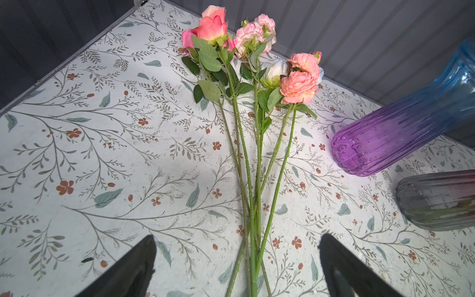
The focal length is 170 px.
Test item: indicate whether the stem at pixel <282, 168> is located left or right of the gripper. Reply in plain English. Measured against the claw, the stem at pixel <282, 168> lies right.
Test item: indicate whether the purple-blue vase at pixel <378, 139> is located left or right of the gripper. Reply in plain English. Measured against the claw, the purple-blue vase at pixel <378, 139> lies right.
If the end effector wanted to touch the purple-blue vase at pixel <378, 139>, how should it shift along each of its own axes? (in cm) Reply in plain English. The fingertips will meet the purple-blue vase at pixel <378, 139> after a gripper-frame move of 24.3 centimeters right, 2.6 centimeters down and 19.5 centimeters forward.
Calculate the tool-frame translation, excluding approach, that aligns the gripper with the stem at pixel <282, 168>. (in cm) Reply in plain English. The alignment correction needed for the stem at pixel <282, 168> in the gripper's own frame is 8.2 centimeters right and 7.2 centimeters down.
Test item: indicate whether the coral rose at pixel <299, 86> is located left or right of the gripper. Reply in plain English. Measured against the claw, the coral rose at pixel <299, 86> lies right.
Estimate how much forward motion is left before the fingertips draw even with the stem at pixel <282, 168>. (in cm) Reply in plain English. The approach depth from the fingertips to the stem at pixel <282, 168> is about 18.4 centimeters.
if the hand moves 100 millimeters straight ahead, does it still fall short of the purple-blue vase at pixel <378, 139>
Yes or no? Yes.
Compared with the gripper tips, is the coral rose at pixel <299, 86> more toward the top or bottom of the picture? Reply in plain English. The coral rose at pixel <299, 86> is nearer the top of the picture than the gripper tips.
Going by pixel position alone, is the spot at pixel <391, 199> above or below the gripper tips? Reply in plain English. The spot at pixel <391, 199> appears above the gripper tips in the frame.
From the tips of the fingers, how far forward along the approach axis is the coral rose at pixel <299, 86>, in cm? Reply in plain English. Looking down the gripper's axis, the fingertips are behind the coral rose at pixel <299, 86> by 26.3 centimeters.
